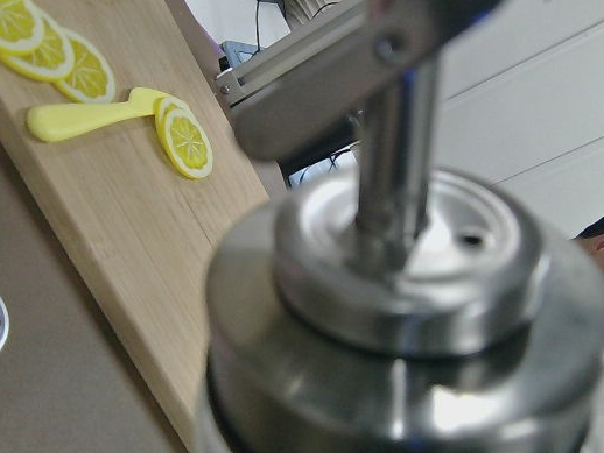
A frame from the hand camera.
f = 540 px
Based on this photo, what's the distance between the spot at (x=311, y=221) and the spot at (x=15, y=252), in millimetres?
about 215 mm
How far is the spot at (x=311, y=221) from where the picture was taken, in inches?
about 5.3 in
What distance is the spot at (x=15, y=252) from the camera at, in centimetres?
about 28.5 cm
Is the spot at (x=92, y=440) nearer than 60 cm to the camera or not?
yes
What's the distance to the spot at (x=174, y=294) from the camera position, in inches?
about 13.9 in
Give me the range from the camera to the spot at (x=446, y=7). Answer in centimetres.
about 9.2 cm
